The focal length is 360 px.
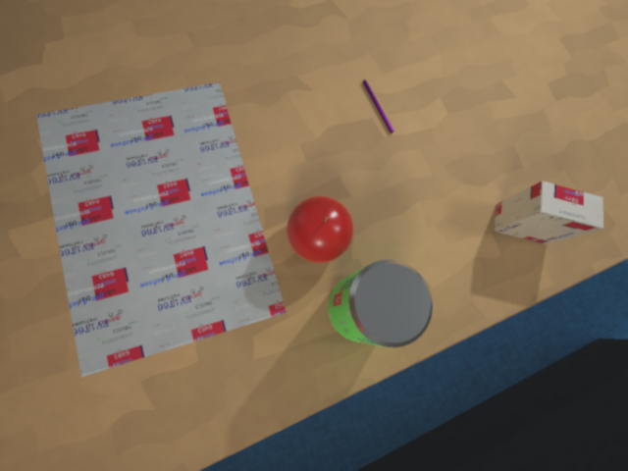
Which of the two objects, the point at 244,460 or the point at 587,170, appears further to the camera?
the point at 244,460

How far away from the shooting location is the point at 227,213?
0.41 meters

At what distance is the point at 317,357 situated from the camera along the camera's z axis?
38.8cm

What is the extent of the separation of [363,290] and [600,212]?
0.950 feet

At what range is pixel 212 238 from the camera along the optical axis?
403 millimetres

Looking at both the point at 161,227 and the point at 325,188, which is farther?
the point at 325,188

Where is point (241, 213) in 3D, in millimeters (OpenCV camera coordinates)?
(-83, -26, 415)

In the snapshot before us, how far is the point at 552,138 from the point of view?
0.50 meters

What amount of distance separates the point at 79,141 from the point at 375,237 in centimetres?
35.9

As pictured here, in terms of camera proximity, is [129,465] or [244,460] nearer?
[129,465]

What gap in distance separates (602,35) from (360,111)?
0.43 meters

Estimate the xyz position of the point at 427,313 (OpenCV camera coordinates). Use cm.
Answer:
(9.6, 6.6, 30.3)

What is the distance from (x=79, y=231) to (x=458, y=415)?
1.10 metres

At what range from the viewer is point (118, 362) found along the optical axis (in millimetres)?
361

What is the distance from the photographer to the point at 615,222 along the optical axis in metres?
0.48

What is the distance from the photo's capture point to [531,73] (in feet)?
1.72

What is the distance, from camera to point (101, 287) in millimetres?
375
